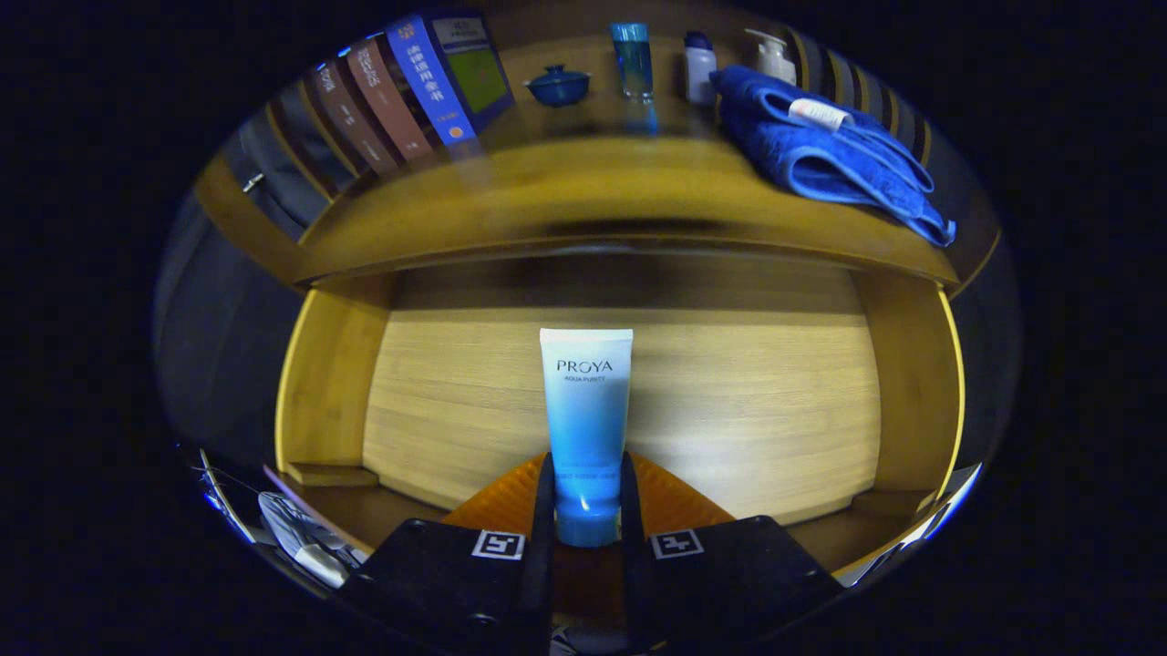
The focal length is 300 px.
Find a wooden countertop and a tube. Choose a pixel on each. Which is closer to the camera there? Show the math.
Wooden countertop: pixel (584, 195), depth ≈ 13.8 cm
Tube: pixel (586, 415), depth ≈ 11.8 cm
Comparison: 11.8 < 13.8
Closer: tube
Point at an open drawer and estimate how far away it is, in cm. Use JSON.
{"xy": [742, 401], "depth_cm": 19.5}
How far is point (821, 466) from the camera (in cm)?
16.5
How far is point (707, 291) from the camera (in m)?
0.228
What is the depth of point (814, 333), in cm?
20.2
